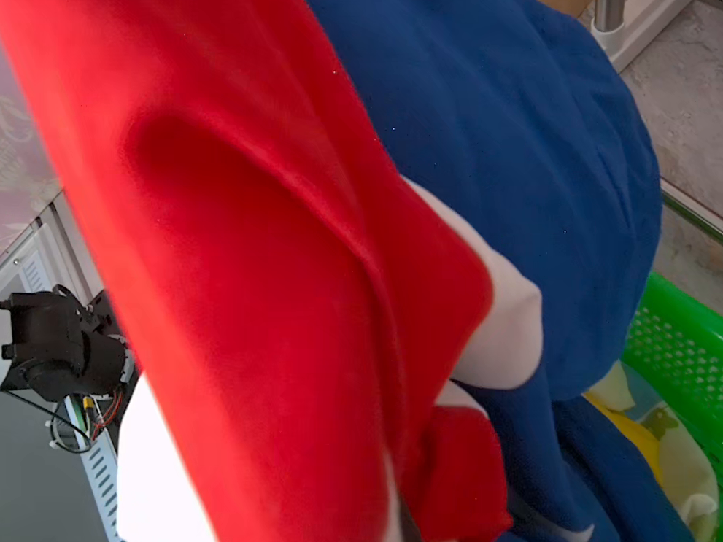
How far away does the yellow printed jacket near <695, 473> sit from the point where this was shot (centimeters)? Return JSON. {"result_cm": 32.1}
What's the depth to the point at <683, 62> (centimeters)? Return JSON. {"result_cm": 45.1}
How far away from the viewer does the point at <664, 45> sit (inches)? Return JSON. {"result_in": 18.2}
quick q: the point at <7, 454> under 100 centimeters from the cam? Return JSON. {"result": true}
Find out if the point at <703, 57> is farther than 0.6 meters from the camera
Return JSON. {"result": false}
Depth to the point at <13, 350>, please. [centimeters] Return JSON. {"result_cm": 44.6}
